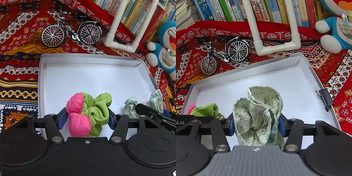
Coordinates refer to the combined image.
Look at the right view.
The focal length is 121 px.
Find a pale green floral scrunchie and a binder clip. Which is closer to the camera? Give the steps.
Pale green floral scrunchie: at (257, 110), depth ≈ 11.9 cm
Binder clip: at (325, 99), depth ≈ 16.3 cm
Comparison: 11.9 < 16.3
Closer: pale green floral scrunchie
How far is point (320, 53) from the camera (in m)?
0.29
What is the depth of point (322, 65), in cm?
25.7
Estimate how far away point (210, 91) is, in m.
0.31
